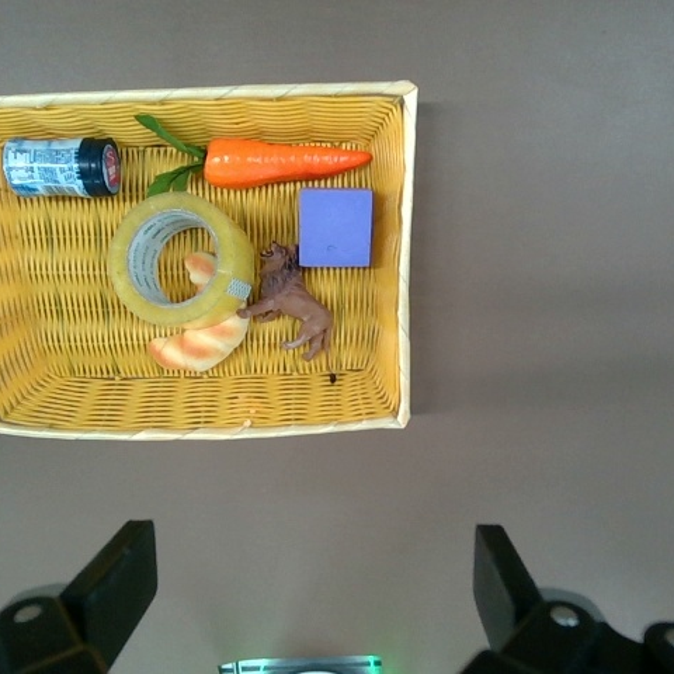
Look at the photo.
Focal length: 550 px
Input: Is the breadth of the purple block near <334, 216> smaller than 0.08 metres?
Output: yes
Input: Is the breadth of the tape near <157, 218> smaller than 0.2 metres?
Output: yes
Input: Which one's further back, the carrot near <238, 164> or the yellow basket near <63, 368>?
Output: yellow basket
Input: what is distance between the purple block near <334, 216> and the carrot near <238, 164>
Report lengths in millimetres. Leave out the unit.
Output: 95
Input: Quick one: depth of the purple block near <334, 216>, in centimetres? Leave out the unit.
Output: 44.7
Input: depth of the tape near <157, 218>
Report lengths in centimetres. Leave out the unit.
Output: 45.9
